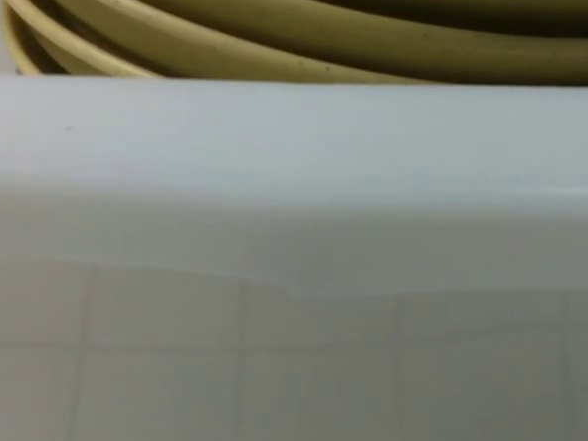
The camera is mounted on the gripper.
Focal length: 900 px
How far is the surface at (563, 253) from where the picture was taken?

129 millimetres

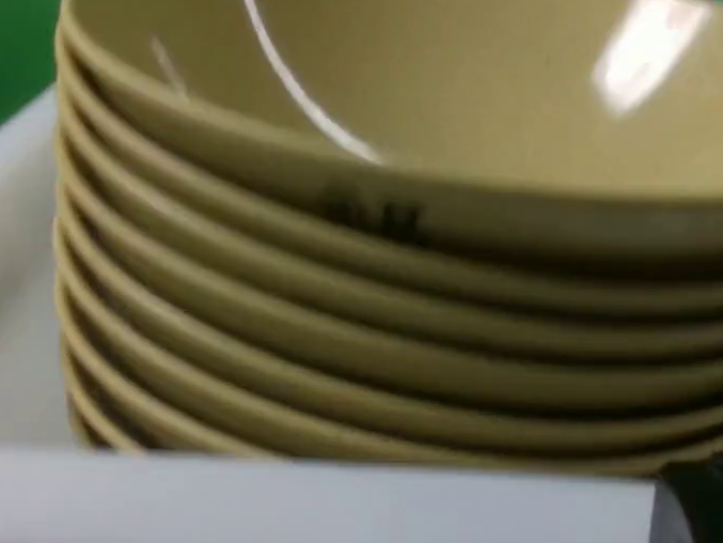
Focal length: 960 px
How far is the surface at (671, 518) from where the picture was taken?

112 millimetres

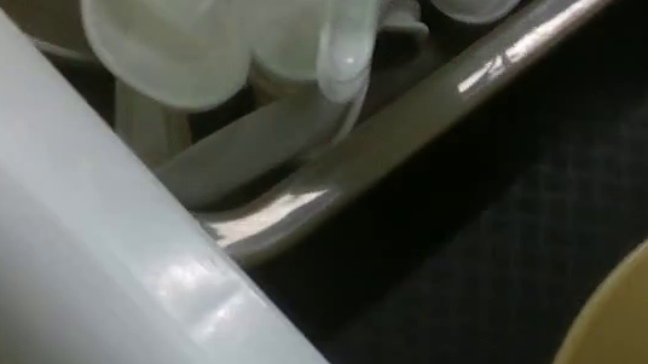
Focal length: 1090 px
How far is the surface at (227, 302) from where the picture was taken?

212 millimetres

